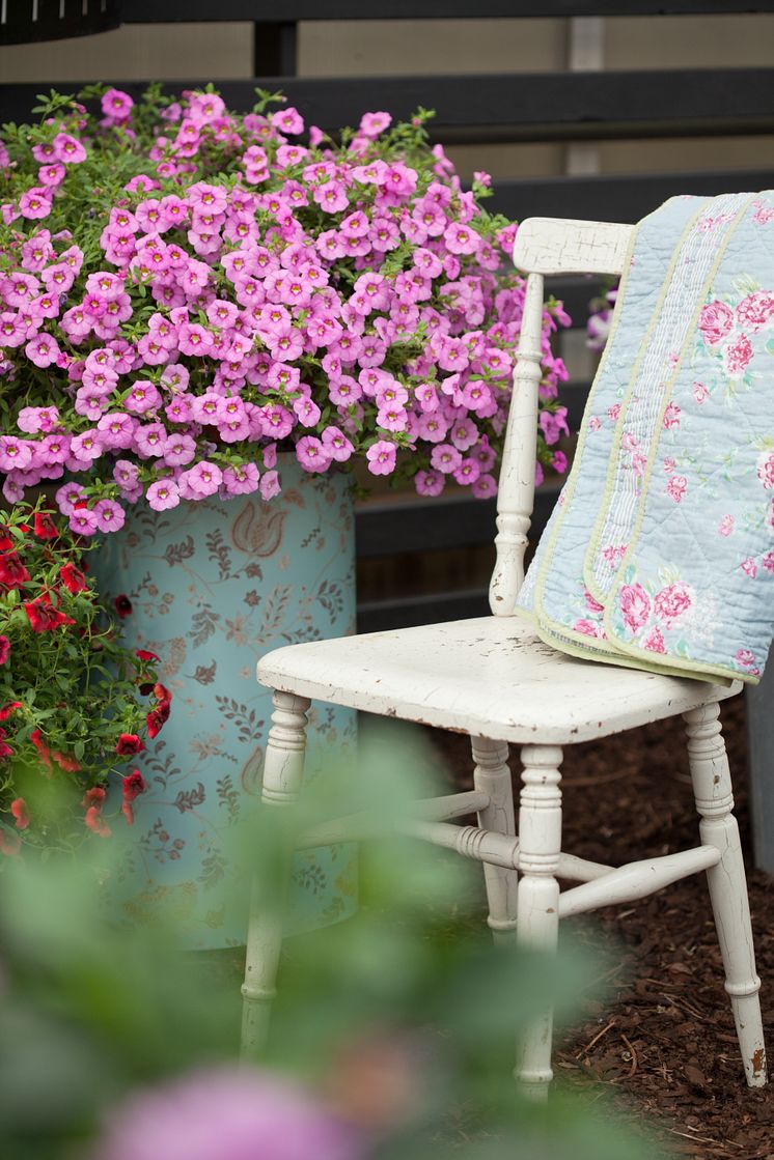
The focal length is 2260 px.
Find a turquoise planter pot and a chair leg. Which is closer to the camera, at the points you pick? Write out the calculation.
Turquoise planter pot: pixel (219, 696), depth ≈ 304.5 cm
Chair leg: pixel (725, 884), depth ≈ 271.0 cm
Comparison: 271.0 < 304.5
Closer to the camera: chair leg
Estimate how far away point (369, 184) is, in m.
3.005
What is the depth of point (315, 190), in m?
2.978
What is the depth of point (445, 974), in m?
1.300
